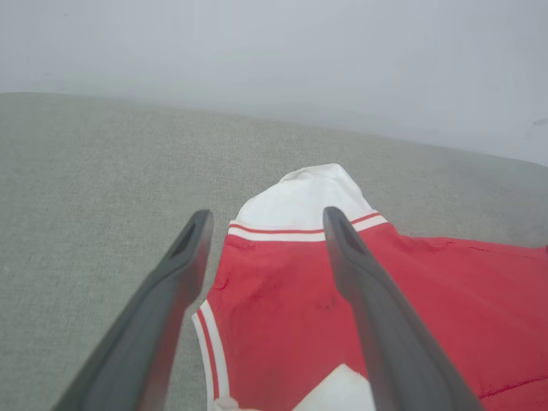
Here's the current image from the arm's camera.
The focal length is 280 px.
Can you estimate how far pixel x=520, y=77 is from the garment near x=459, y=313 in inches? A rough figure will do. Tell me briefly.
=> roughly 24 inches
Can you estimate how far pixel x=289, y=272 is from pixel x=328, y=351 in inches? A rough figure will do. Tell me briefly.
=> roughly 3 inches
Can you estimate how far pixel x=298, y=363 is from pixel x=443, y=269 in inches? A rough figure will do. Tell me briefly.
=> roughly 7 inches
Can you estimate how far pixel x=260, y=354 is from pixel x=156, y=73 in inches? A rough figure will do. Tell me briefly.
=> roughly 21 inches
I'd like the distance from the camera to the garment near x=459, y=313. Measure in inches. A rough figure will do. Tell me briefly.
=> Its depth is about 10 inches.
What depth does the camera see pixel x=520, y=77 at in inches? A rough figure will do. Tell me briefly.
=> The depth is 23 inches.
